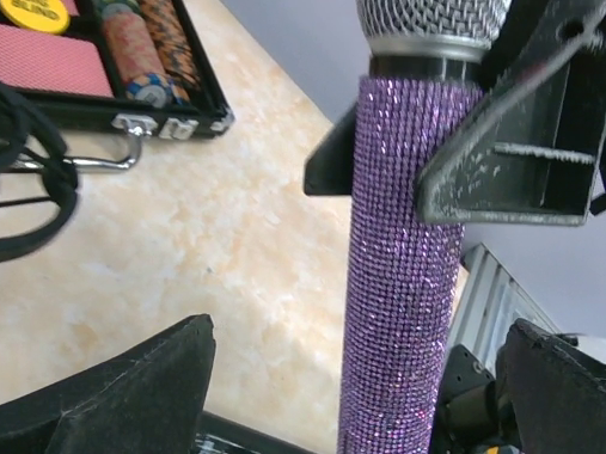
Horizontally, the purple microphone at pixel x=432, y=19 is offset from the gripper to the right.
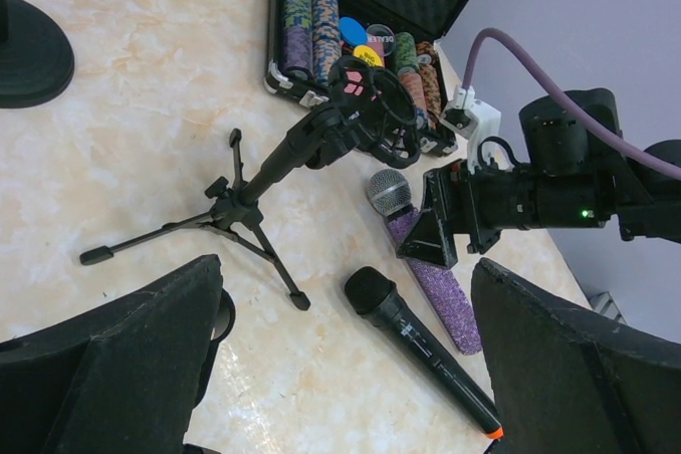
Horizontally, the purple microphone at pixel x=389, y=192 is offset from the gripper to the right.
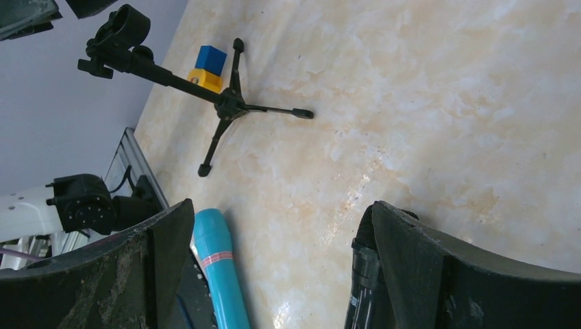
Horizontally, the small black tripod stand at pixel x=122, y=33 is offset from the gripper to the left.
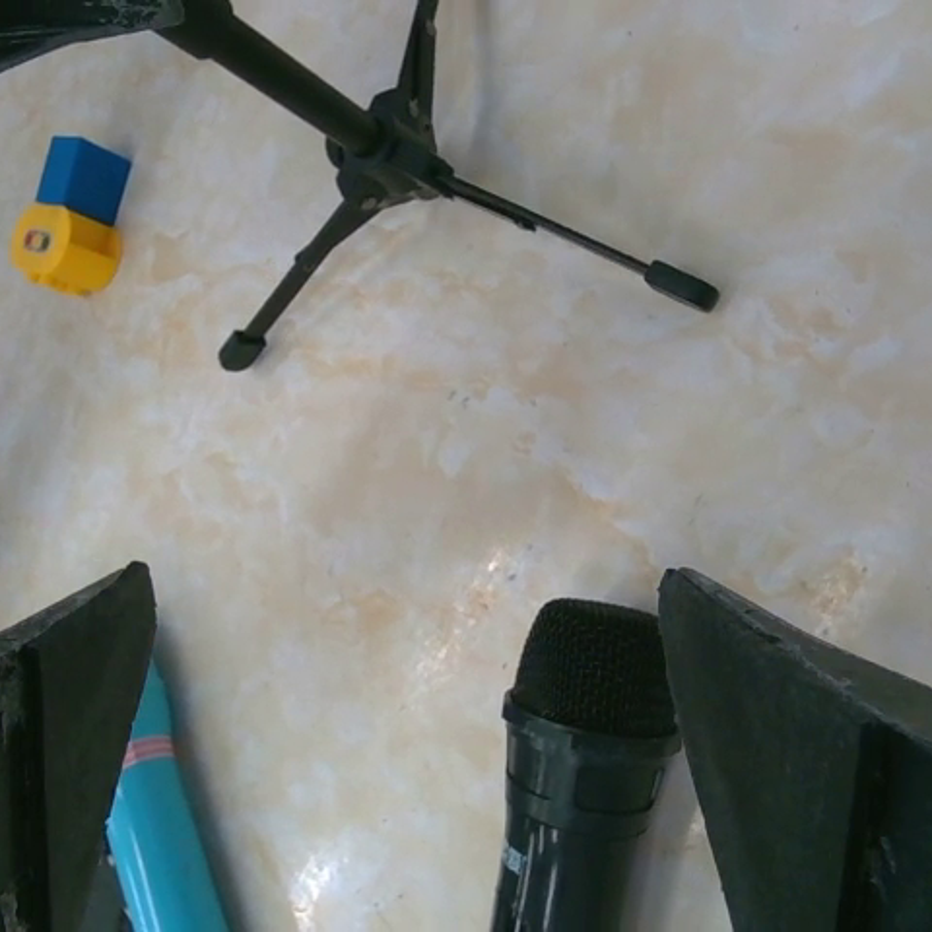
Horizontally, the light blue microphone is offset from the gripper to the left.
